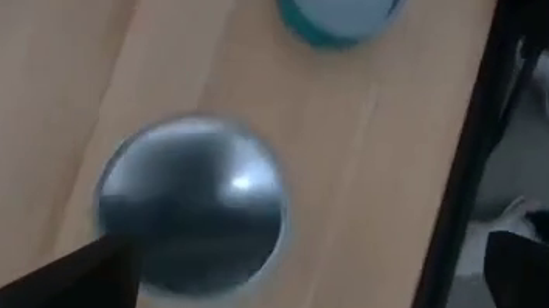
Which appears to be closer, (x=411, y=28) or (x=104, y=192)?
(x=104, y=192)

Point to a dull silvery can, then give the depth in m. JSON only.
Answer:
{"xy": [191, 208], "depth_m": 0.171}

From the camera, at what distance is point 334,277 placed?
0.281m

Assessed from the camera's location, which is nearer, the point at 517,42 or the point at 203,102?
the point at 203,102

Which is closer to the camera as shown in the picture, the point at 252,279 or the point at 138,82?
the point at 252,279

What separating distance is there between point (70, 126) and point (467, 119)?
224 millimetres

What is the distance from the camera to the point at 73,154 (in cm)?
25.5

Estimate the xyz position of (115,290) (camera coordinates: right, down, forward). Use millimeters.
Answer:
(-29, 25, 90)

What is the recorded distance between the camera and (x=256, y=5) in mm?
278

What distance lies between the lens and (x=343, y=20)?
25.8cm

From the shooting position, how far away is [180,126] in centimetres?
17.1

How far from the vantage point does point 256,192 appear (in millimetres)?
175

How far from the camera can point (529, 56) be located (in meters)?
0.282

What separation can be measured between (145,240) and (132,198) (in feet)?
0.048

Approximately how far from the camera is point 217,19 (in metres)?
0.274

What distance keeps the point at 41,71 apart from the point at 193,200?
0.136 metres

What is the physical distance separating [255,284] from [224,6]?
16.2cm

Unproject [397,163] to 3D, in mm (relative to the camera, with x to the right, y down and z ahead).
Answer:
(71, 6, 291)
